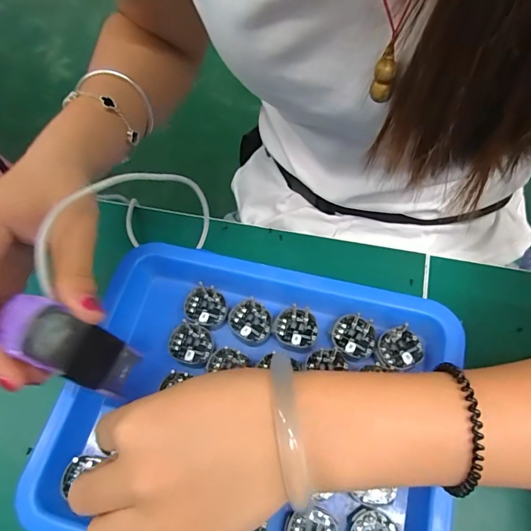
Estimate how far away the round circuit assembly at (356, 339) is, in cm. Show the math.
Edge pixels: (353, 313), (353, 360)
Physical span ≈ 2.9 cm
Span in pixels = 360 - 313 = 47 px
Focal length ≈ 430 px
Depth = focal length * physical span / span in pixels = 430 * 2.9 / 47 = 26.5 cm
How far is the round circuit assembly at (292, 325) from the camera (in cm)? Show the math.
Edge pixels: (272, 328), (317, 328)
Physical span ≈ 2.9 cm
Span in pixels = 317 - 272 = 45 px
Depth = focal length * physical span / span in pixels = 430 * 2.9 / 45 = 27.7 cm
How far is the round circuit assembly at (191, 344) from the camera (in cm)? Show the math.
Edge pixels: (170, 336), (212, 353)
Physical span ≈ 2.9 cm
Span in pixels = sqrt((212 - 170)^2 + (353 - 336)^2) = 45 px
Depth = focal length * physical span / span in pixels = 430 * 2.9 / 45 = 27.7 cm
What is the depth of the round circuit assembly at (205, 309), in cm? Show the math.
Edge pixels: (186, 298), (226, 316)
Physical span ≈ 2.9 cm
Span in pixels = sqrt((226 - 186)^2 + (316 - 298)^2) = 44 px
Depth = focal length * physical span / span in pixels = 430 * 2.9 / 44 = 28.3 cm
